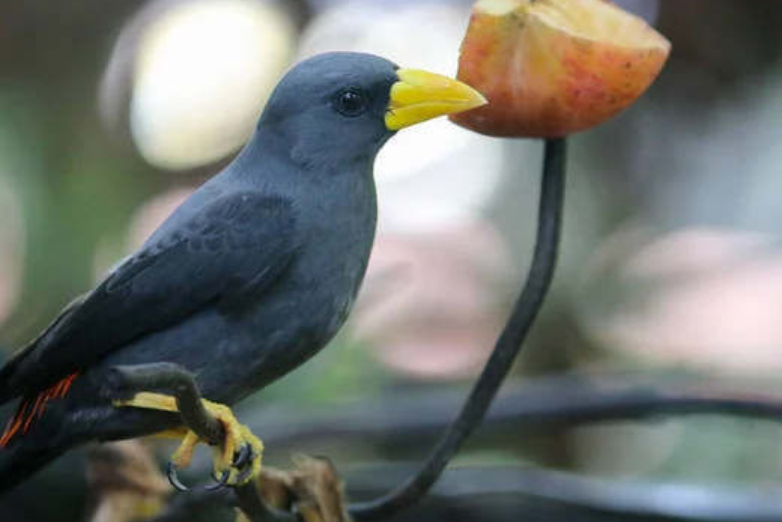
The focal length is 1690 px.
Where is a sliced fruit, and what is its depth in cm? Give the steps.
Location: (552, 57)
Edge pixels: (459, 59), (668, 54)
Apparent size = √((668 − 459)² + (59 − 54)²) = 209 px
Real size ≈ 6.2 cm
Depth = focal length × real size ÷ apparent size = 1690 × 6.2 ÷ 209 = 50.1 cm
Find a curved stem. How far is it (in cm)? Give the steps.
Location: (500, 351)
Edge pixels: (379, 519), (563, 137)
Apparent size = √((563 − 379)² + (519 − 137)²) = 424 px
Real size ≈ 13.1 cm
Depth = focal length × real size ÷ apparent size = 1690 × 13.1 ÷ 424 = 52.2 cm
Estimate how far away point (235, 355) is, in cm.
50.1
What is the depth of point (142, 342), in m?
0.51
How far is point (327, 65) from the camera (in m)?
0.51
